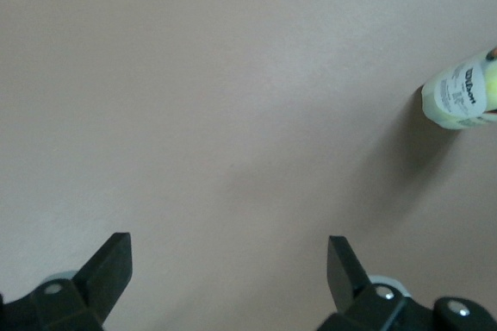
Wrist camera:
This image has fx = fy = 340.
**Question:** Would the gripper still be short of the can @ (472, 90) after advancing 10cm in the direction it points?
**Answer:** Yes

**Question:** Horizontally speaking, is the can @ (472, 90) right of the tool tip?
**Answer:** Yes

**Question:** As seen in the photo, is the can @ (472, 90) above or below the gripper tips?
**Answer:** Above

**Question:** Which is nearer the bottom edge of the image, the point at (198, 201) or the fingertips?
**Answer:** The fingertips

